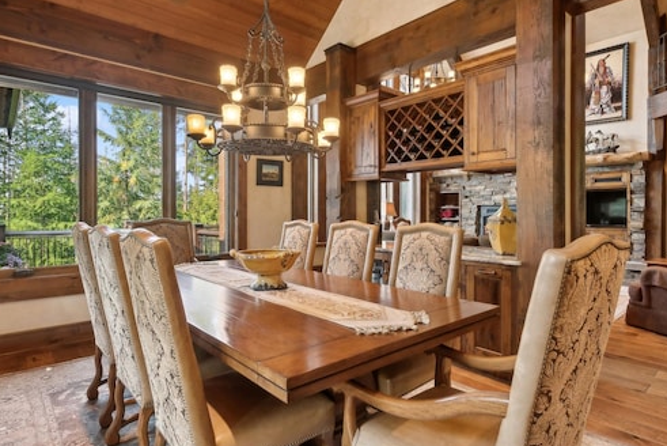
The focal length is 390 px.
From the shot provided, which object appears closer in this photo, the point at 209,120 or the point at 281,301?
the point at 281,301

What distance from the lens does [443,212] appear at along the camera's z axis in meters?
9.27

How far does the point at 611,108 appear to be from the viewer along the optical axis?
693 cm

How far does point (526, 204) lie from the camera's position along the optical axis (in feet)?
9.11

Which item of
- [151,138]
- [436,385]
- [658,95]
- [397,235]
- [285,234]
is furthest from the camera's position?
[658,95]

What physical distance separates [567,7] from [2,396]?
4540 millimetres

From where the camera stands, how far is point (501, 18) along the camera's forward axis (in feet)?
10.0

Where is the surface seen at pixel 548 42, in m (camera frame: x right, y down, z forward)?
(1.44, -1.21, 2.64)

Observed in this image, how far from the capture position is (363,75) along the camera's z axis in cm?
428

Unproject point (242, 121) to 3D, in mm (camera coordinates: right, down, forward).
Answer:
(-570, -633, 2420)

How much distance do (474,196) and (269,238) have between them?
5246 millimetres

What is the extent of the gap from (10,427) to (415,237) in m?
2.49

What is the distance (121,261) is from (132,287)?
6.5 inches

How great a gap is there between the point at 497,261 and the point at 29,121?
412cm

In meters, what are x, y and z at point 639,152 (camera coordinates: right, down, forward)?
(4.99, -1.15, 6.49)

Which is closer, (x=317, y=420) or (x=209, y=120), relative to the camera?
(x=317, y=420)

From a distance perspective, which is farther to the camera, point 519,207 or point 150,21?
point 150,21

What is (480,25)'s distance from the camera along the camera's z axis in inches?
126

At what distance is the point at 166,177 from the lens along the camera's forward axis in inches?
162

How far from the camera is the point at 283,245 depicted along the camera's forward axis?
336 centimetres

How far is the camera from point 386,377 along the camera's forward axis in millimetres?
1804

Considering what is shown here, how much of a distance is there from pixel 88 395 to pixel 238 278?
3.83ft

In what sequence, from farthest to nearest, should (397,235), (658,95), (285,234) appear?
(658,95) → (285,234) → (397,235)
